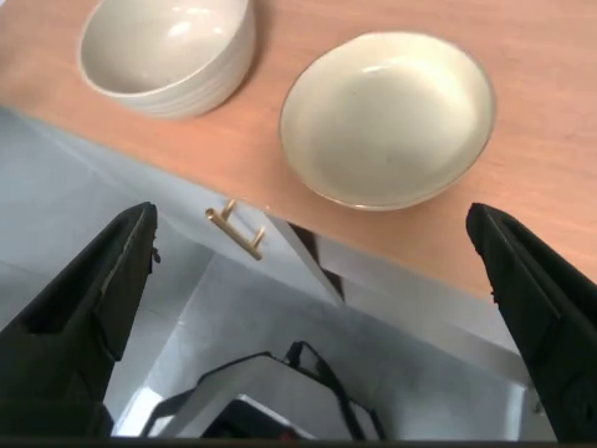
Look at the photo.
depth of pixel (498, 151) 278 mm
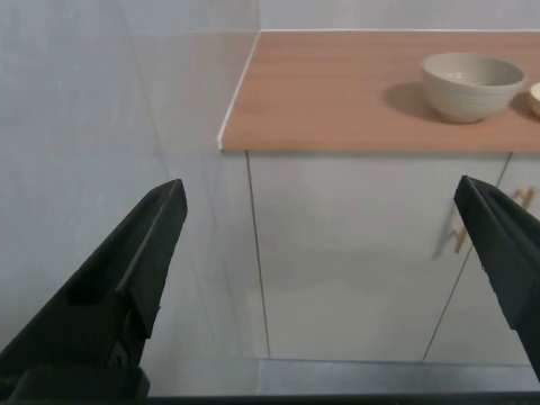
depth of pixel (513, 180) 521 mm
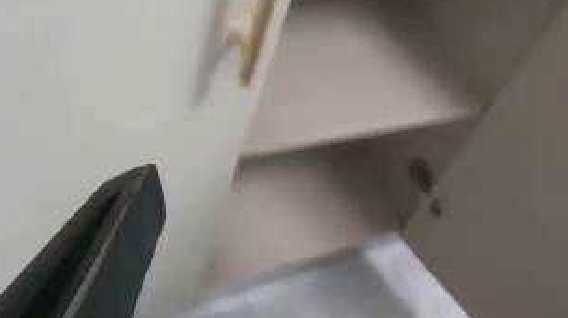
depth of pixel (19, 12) 371 mm
